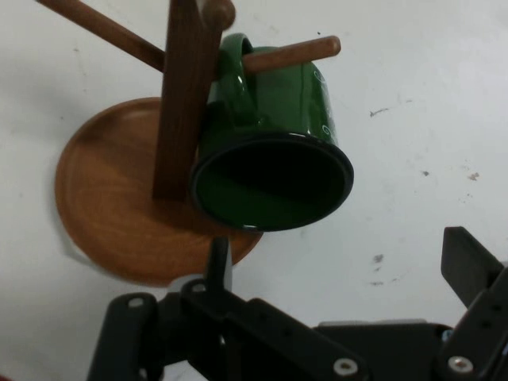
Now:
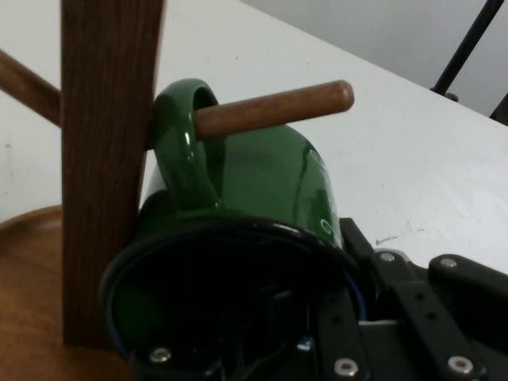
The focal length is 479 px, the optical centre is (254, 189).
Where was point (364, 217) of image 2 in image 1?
[362, 94]
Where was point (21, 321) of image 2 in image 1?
[122, 184]
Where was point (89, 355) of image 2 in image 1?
[170, 204]
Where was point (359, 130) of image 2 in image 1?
[363, 10]
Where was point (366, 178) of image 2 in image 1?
[366, 58]
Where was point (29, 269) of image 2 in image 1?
[120, 149]
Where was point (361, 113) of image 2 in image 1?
out of view
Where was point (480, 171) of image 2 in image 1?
[469, 44]
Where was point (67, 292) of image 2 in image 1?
[158, 166]
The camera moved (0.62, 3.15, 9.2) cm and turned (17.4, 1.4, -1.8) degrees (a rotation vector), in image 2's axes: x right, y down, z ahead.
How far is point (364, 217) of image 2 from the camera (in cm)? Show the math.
In image 1: (362, 94)
Lens distortion: small
Without the rotation = (362, 94) rotated by (-17.4, -1.4, 1.8) degrees = (349, 244)
Shift in y = 244 - 217 = 27 px
Pixels from centre = 244 - 189 = 55 px
Depth = (focal length * move down - pixels from centre * move ahead) / shift = (479 * 3.15 - 55 * 9.2) / 27 = (1508.85 - 506) / 27 = 1002.85 / 27 = 37.1 cm
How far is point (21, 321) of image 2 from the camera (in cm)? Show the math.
In image 1: (122, 184)
Lens distortion: small
Without the rotation = (122, 184) rotated by (-17.4, -1.4, 1.8) degrees = (101, 329)
Shift in x = 101 - 21 = 80 px
Pixels from centre = 101 - 254 = -153 px
Depth = (focal length * move right - pixels from centre * move ahead) / shift = (479 * 0.62 - (-153) * 9.2) / 80 = (296.98 - (-1407.6)) / 80 = 1704.58 / 80 = 21.3 cm
